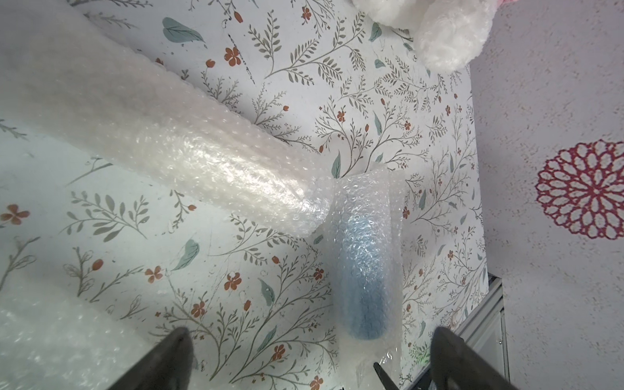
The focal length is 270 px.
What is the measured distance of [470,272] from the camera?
526 mm

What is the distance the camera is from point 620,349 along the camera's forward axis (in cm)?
50.7

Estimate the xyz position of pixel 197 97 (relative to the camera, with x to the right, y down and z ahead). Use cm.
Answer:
(-7.9, -6.3, 18.3)

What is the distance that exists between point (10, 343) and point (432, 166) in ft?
1.54

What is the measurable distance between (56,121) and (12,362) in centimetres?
11.4

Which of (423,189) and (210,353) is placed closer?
(210,353)

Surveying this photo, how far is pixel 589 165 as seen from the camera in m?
0.48

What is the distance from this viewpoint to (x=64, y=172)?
18.4cm

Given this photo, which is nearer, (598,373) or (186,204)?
(186,204)

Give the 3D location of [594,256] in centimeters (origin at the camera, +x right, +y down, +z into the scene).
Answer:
(54.3, 10.9, 50.6)

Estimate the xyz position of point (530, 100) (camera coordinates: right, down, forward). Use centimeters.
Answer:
(43.6, -17.8, 52.2)

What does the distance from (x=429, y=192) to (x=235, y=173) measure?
34.5 cm

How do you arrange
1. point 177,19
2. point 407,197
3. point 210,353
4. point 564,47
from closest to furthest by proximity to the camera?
point 177,19
point 210,353
point 407,197
point 564,47

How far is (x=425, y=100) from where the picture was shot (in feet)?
1.37

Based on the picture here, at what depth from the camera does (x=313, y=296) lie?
0.31 metres

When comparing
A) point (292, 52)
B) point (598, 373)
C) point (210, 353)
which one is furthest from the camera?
point (598, 373)

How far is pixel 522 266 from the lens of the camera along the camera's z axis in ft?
1.98

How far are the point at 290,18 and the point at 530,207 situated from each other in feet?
1.98

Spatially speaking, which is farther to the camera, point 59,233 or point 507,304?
point 507,304

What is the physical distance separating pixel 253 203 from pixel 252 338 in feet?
0.46

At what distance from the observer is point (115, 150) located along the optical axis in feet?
0.54

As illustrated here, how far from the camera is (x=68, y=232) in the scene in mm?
187

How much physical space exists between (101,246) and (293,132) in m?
0.19
